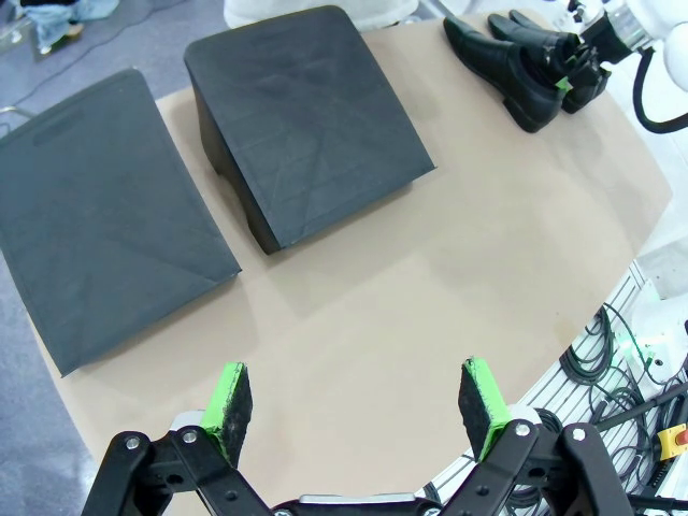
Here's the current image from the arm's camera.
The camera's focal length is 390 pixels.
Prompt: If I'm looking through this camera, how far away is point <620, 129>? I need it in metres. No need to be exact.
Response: The depth is 0.70m.

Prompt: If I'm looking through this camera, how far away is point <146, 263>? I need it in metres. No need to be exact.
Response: The depth is 0.33m.

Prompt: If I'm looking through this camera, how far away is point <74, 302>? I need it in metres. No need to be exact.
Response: The depth is 0.30m.

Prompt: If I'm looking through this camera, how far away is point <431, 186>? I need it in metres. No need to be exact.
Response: The depth is 0.52m.

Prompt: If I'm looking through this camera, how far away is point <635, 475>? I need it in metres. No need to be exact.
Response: The depth is 0.60m.

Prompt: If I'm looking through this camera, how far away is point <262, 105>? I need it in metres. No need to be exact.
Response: The depth is 0.38m.

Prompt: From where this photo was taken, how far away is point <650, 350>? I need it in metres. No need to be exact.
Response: The camera is 0.65m from point <650, 350>.

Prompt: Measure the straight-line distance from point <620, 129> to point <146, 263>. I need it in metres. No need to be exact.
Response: Somewhere around 0.95m.

